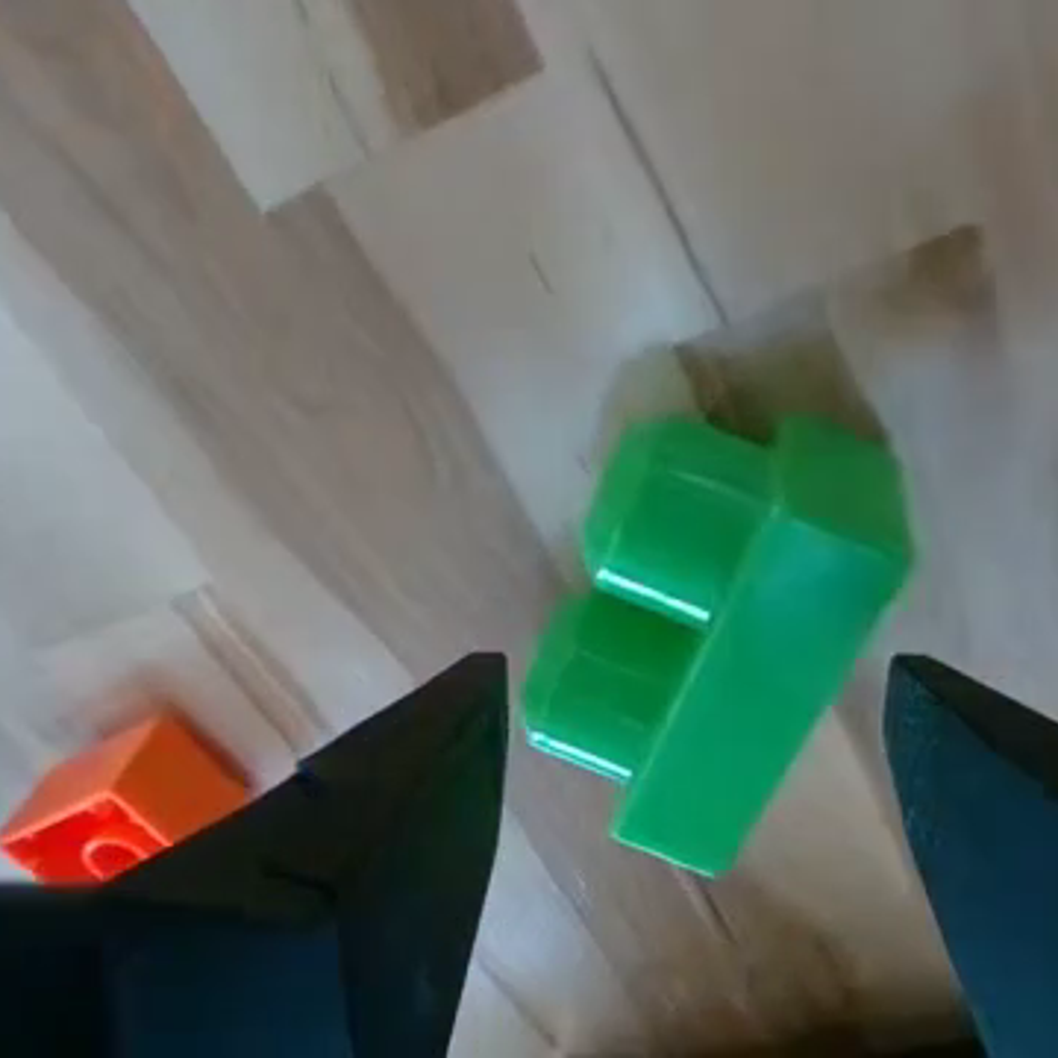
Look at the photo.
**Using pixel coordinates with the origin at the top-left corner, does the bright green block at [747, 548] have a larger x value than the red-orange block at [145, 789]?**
Yes

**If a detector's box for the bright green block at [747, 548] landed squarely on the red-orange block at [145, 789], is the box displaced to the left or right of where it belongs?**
Left

